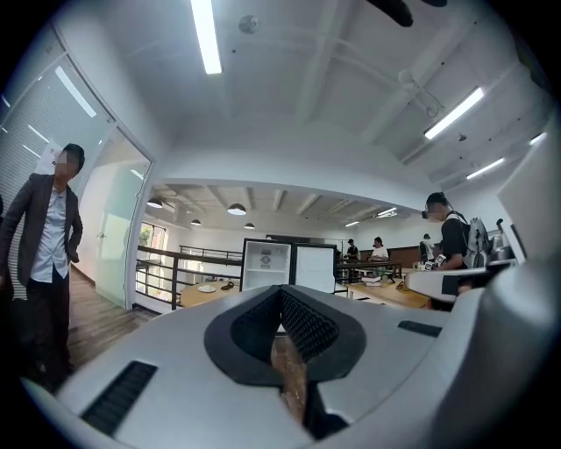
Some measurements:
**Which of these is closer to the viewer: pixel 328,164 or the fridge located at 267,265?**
the fridge located at 267,265

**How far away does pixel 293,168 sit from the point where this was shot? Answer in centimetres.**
200.3 centimetres

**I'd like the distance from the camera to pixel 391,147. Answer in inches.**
94.5 inches

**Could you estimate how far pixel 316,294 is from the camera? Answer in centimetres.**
9.0 centimetres

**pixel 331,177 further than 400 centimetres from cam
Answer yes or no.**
no

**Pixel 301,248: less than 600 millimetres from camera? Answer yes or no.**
no

